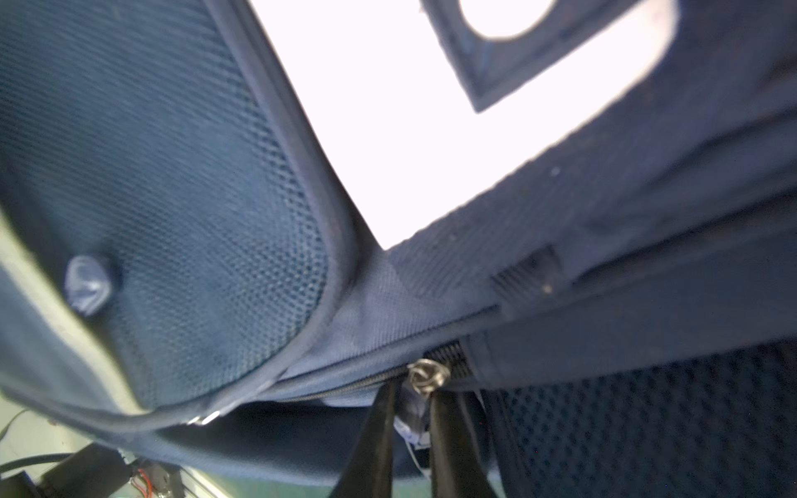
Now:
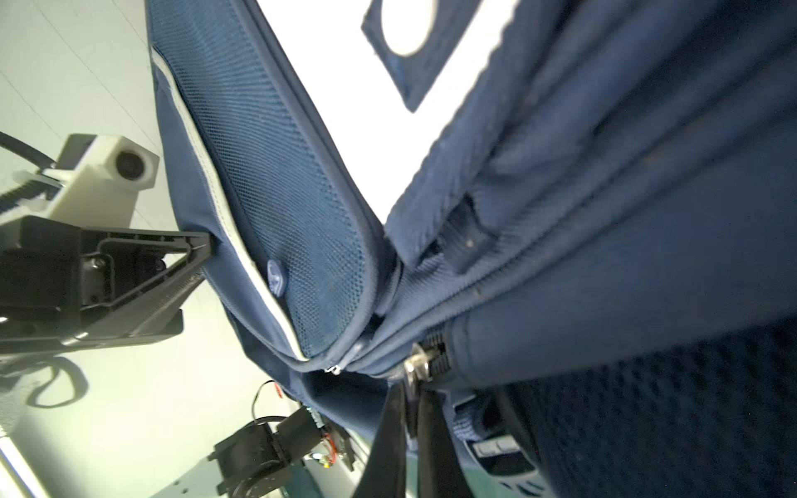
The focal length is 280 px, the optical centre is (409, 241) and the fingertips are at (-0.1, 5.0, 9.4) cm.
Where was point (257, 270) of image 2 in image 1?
[38, 268]
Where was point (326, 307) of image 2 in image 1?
[216, 335]
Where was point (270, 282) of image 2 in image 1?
[73, 292]
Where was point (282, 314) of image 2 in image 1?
[94, 344]
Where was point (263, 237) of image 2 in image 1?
[60, 215]
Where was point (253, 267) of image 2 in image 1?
[28, 262]
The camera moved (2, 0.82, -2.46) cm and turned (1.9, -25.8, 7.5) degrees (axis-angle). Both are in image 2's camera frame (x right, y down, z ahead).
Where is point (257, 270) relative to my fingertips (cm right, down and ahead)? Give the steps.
Same point in image 1: (38, 268)
Lens distortion: small
With the camera's turn undone = (38, 268) rotated by (-1.9, 25.8, -7.5) degrees = (269, 294)
Parallax in y = 294 - 270 = 24 px
Pixels from centre = 294 - 241 = 53 px
Depth = (focal length · move down - pixels from centre · move ahead) / parallax = (280 · 0.82 - 53 · (-2.46)) / 24 = (229.6 - (-130.38)) / 24 = 359.98 / 24 = 15.0 cm
Right of the camera = (x - centre x) · depth / focal length = (257 - 409) · 15.0 / 280 = -8.1 cm
Down from the camera = (y - centre y) · depth / focal length = (270 - 241) · 15.0 / 280 = 1.6 cm
Offset = (right, down, depth) - fingertips = (-8.1, 1.6, 15.0) - (-0.1, 5.0, 9.4) = (-8.0, -3.4, 5.6) cm
Between the fingers? no
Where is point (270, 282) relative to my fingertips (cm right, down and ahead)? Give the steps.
Same point in image 1: (73, 292)
Lens distortion: small
With the camera's turn undone = (73, 292) rotated by (-1.9, 25.8, -7.5) degrees = (287, 309)
Parallax in y = 309 - 282 = 27 px
Pixels from centre = 309 - 241 = 68 px
Depth = (focal length · move down - pixels from centre · move ahead) / parallax = (280 · 0.82 - 68 · (-2.46)) / 27 = (229.6 - (-167.28)) / 27 = 396.88 / 27 = 14.7 cm
Right of the camera = (x - centre x) · depth / focal length = (270 - 409) · 14.7 / 280 = -7.3 cm
Down from the camera = (y - centre y) · depth / focal length = (282 - 241) · 14.7 / 280 = 2.2 cm
Offset = (right, down, depth) - fingertips = (-7.3, 2.2, 14.7) - (-0.1, 5.0, 9.4) = (-7.2, -2.8, 5.3) cm
Between the fingers? no
